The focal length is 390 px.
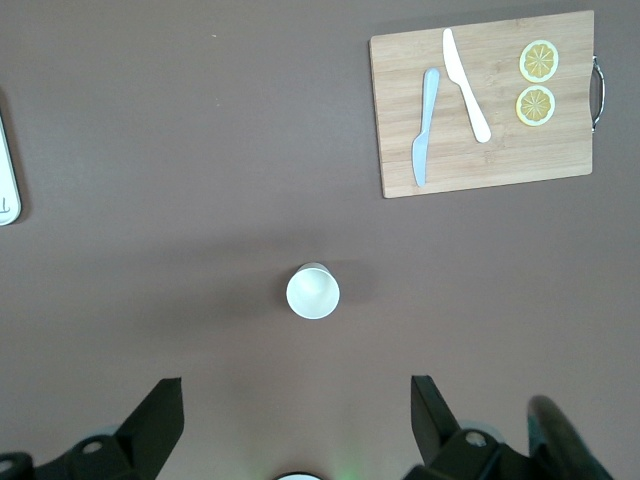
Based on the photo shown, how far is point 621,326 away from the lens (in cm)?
66.6

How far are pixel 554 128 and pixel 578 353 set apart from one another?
0.39m

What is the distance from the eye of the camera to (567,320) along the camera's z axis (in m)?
0.66

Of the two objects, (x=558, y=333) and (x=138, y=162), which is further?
(x=558, y=333)

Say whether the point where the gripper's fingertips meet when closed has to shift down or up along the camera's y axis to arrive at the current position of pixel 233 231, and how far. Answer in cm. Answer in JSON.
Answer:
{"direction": "up", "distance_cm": 7.6}

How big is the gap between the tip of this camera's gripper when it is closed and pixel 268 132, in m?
0.49

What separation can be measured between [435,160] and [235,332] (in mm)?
432

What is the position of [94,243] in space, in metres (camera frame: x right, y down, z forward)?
(-0.370, 0.003, 0.623)

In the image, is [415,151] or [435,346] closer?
[415,151]

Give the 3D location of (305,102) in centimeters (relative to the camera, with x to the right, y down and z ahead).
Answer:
(-2.6, -21.3, 59.0)

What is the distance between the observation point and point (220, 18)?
567mm

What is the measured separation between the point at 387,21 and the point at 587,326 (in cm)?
60.5

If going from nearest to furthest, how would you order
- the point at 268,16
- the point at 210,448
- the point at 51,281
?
the point at 268,16
the point at 51,281
the point at 210,448

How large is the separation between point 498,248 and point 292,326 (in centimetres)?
36.7

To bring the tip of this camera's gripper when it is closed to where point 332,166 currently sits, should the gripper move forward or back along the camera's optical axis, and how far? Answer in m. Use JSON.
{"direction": "forward", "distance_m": 0.445}

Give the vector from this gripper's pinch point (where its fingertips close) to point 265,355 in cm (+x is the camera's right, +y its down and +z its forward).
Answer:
(-8.7, 13.6, 50.0)

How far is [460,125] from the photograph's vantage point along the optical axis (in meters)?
0.60

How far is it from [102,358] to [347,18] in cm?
68.1

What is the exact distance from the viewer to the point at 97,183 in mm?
606

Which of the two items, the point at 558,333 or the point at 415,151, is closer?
the point at 415,151

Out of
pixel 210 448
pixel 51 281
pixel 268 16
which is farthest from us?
pixel 210 448

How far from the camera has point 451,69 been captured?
58.0 centimetres

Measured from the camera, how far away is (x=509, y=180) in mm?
614

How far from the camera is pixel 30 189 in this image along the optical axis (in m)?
0.60

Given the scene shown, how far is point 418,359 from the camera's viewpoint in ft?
2.20

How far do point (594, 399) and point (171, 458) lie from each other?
30.38 inches

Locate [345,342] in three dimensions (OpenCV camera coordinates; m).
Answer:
(0.039, 0.173, 0.662)
